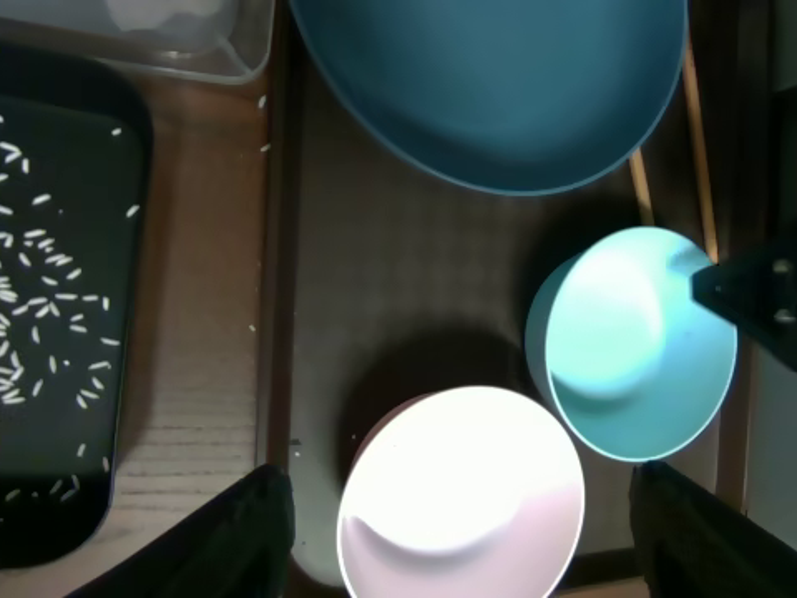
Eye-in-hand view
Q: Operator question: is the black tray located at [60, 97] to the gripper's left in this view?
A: Yep.
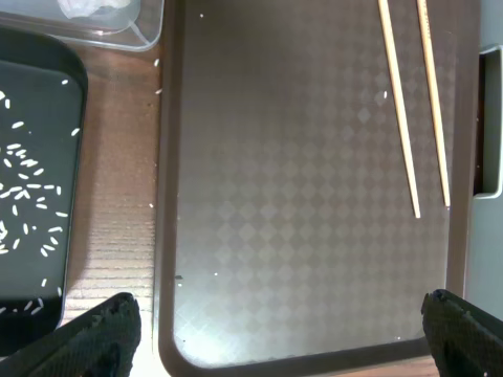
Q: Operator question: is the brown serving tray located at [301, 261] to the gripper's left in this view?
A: Nope.
